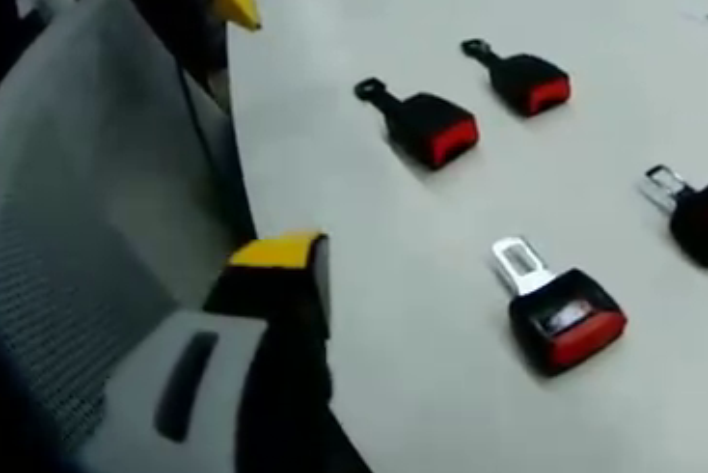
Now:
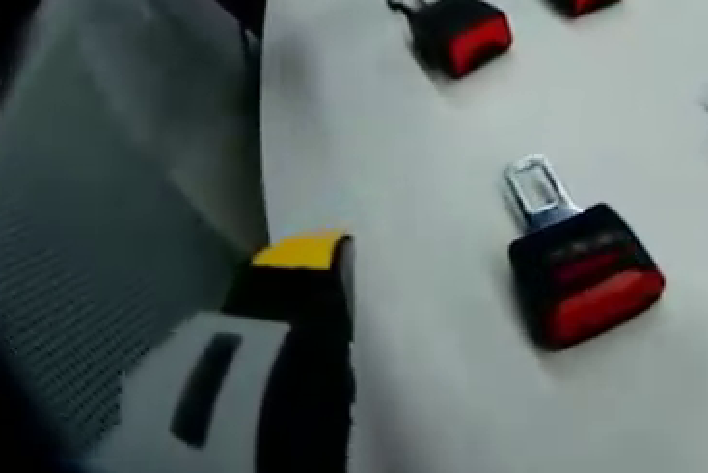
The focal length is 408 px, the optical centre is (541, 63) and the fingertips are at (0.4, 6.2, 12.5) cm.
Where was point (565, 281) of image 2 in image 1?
[558, 324]
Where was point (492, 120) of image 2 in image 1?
[471, 207]
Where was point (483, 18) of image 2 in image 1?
[454, 119]
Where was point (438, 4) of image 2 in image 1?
[409, 102]
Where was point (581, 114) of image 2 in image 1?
[544, 201]
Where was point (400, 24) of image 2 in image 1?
[373, 115]
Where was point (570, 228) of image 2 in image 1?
[552, 288]
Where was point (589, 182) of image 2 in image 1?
[557, 253]
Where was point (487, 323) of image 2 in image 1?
[493, 363]
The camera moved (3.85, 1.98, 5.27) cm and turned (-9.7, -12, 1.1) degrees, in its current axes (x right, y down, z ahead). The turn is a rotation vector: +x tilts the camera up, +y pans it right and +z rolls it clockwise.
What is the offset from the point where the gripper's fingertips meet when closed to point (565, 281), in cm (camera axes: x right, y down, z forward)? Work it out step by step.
Match in image 1: (558, 324)
Lens distortion: large, but it has little effect on this depth
Corrected for the turn = (558, 324) rotated by (9.7, 12, -1.1) degrees = (645, 240)
Parallax in x = 645 - 565 = 80 px
Pixels from centre = 645 - 541 = 104 px
Depth = (focal length · move right - pixels from centre · move ahead) / parallax = (408 · 3.85 - 104 · 5.27) / 80 = (1570.8 - 548.08) / 80 = 1022.72 / 80 = 12.8 cm
Right of the camera ≈ 0.8 cm
Down from the camera ≈ 7.6 cm
Offset = (right, down, depth) - fingertips = (0.8, 7.6, 12.8) - (0.4, 6.2, 12.5) = (0.4, 1.4, 0.3) cm
Between the fingers? maybe
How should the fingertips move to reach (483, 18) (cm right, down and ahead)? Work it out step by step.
Match in image 1: (454, 119)
Lens distortion: small
Corrected for the turn = (454, 119) rotated by (9.7, 12, -1.1) degrees = (542, 50)
Parallax in x = 542 - 483 = 59 px
Pixels from centre = 542 - 541 = 1 px
Depth = (focal length · move right - pixels from centre · move ahead) / parallax = (408 · 3.85 - 1 · 5.27) / 59 = (1570.8 - 5.27) / 59 = 1565.53 / 59 = 26.5 cm
Right of the camera = (x - centre x) · depth / focal length = (483 - 541) · 26.5 / 408 = -3.8 cm
Down from the camera = (y - centre y) · depth / focal length = (18 - 63) · 26.5 / 408 = -2.9 cm
Offset = (right, down, depth) - fingertips = (-3.8, -2.9, 26.5) - (0.4, 6.2, 12.5) = (-4.2, -9.1, 14.0) cm
Between the fingers? no
